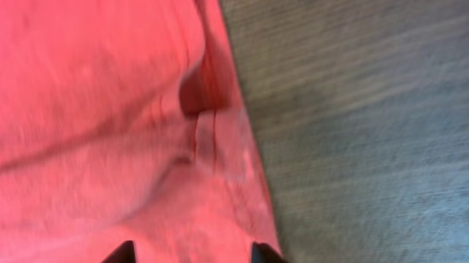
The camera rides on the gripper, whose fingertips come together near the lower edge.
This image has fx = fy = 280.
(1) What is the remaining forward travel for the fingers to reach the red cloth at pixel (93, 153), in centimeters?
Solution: Approximately 5.7 centimeters
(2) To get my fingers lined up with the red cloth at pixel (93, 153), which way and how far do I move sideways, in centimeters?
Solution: Left by 5.5 centimeters
